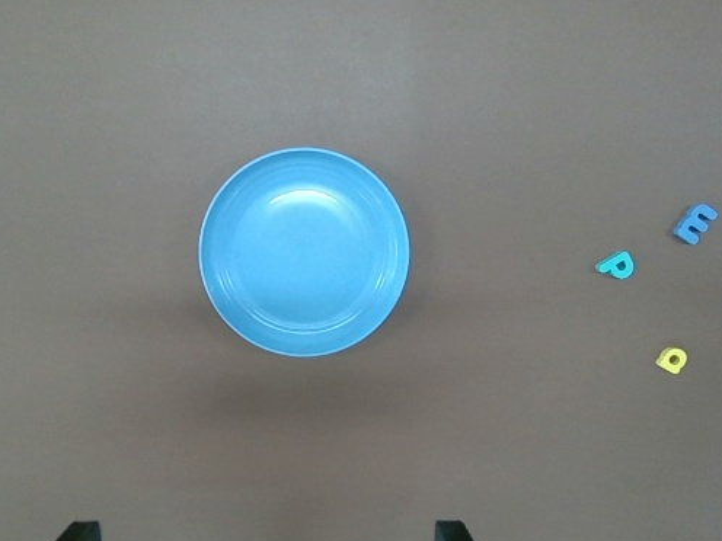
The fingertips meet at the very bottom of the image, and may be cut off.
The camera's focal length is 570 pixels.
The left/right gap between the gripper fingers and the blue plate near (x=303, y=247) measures 7 millimeters right.
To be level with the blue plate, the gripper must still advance 393 millimeters.
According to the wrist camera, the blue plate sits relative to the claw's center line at 98 millimeters up.
